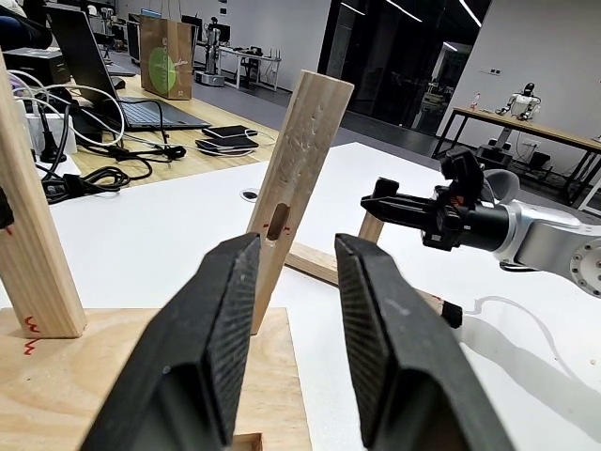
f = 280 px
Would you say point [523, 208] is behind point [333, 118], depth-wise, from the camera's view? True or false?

true

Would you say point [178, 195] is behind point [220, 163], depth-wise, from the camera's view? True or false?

false

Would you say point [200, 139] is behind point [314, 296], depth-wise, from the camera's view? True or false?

true

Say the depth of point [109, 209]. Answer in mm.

411 millimetres

